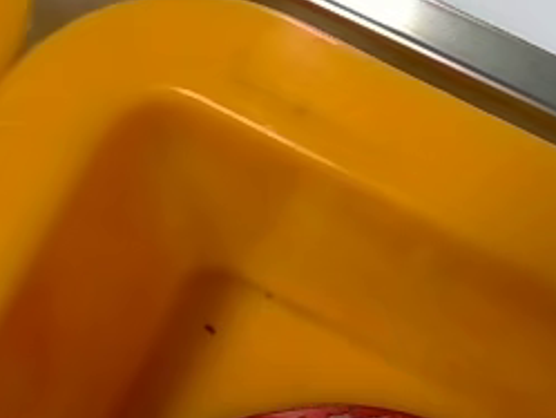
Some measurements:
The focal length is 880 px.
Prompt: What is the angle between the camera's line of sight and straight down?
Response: 19 deg

